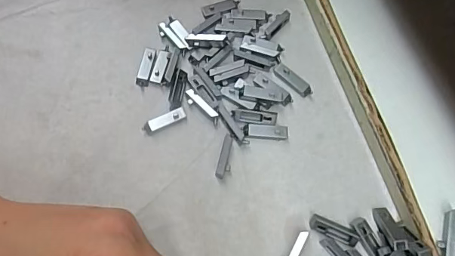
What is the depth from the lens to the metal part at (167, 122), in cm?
24.6
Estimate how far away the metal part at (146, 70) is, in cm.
25.9
